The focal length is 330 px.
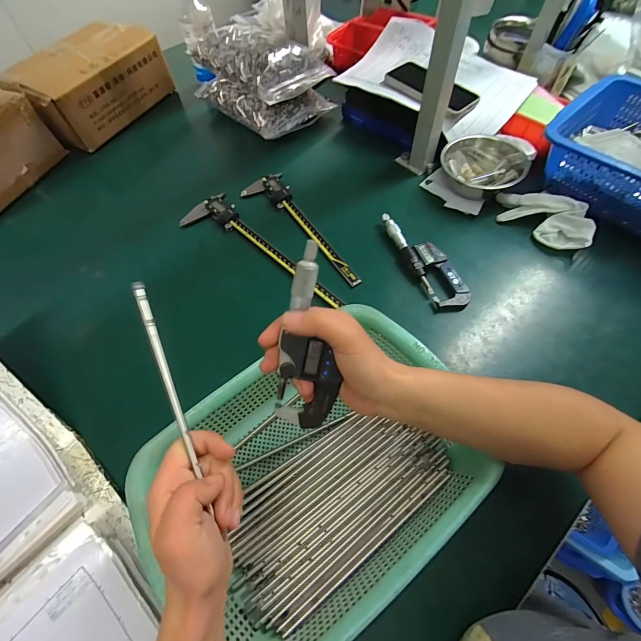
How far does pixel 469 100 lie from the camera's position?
556mm

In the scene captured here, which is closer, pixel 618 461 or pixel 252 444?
pixel 618 461

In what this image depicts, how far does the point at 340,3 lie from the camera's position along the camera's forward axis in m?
1.088

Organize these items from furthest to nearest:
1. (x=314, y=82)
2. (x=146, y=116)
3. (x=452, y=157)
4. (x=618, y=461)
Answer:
(x=146, y=116) > (x=314, y=82) > (x=452, y=157) > (x=618, y=461)

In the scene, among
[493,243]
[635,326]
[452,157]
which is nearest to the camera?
[635,326]

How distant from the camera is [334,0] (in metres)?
1.094

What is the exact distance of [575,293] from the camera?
447 millimetres

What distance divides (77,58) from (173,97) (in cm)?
19.9

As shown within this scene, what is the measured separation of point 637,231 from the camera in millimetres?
467

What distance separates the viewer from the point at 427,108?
0.502 metres

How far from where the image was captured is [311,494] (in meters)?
0.335

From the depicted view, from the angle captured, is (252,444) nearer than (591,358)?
Yes

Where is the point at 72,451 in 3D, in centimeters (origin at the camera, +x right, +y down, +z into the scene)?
(-28.4, 15.1, 38.3)

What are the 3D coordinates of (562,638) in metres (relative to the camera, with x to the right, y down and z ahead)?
(0.146, 0.192, 0.201)

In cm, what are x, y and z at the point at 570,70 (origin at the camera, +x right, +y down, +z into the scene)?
(45.1, -45.0, 60.1)

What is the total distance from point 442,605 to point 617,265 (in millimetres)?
484

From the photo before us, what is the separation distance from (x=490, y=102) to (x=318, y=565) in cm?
71.3

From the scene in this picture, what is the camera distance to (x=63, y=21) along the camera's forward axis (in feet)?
4.160

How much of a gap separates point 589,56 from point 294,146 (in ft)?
2.146

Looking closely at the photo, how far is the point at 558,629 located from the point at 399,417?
157 millimetres

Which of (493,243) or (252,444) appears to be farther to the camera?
(493,243)

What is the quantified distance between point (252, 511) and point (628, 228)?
61.4 centimetres

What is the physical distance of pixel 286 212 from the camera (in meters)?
0.561
